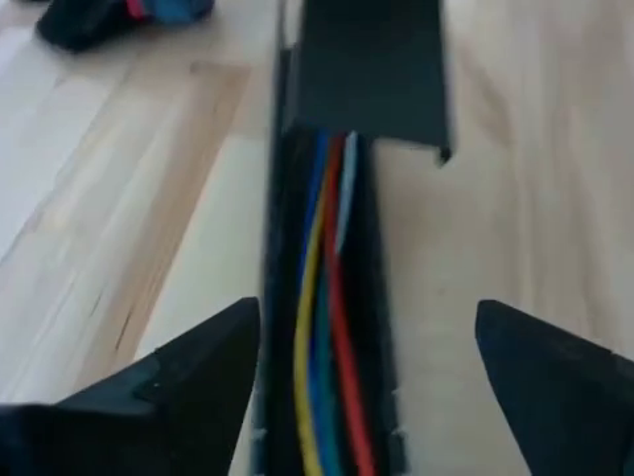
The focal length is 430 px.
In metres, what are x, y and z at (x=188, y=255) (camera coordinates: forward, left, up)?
(0.235, 0.070, -0.010)

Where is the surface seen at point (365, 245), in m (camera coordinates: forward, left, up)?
(0.231, -0.026, -0.004)

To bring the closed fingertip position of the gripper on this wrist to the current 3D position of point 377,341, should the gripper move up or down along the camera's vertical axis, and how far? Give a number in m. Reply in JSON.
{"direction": "down", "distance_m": 0.030}

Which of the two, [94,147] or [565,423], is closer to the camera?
[565,423]

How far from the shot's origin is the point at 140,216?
25.0cm

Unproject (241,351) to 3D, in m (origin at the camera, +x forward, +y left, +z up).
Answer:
(0.090, 0.016, -0.024)

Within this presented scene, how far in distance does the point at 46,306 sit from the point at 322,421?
0.502ft

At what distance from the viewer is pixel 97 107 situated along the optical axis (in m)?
0.301

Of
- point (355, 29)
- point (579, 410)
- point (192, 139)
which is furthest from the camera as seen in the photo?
point (192, 139)

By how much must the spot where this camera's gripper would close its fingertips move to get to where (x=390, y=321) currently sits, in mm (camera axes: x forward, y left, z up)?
(101, -23, -21)

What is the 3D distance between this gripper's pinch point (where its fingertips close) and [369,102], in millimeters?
89

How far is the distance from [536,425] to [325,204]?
168 mm

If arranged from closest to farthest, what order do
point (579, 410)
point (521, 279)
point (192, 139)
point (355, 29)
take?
point (579, 410), point (355, 29), point (521, 279), point (192, 139)

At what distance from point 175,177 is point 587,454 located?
0.247 m

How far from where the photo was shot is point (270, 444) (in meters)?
0.182

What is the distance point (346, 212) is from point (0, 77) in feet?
0.934

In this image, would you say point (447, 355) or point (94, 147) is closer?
point (447, 355)

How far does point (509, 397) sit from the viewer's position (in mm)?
89

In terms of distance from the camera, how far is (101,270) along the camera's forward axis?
232mm

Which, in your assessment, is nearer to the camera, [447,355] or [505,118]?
[447,355]

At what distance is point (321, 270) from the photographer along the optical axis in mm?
220

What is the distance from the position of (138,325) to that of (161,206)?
0.238 feet

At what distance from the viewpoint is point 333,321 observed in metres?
0.207

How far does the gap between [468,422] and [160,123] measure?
0.256m

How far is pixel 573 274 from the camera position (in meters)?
0.220

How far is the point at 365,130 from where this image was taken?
0.158 m

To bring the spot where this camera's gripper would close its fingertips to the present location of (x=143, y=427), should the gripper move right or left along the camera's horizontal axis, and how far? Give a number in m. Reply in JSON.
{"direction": "left", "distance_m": 0.035}
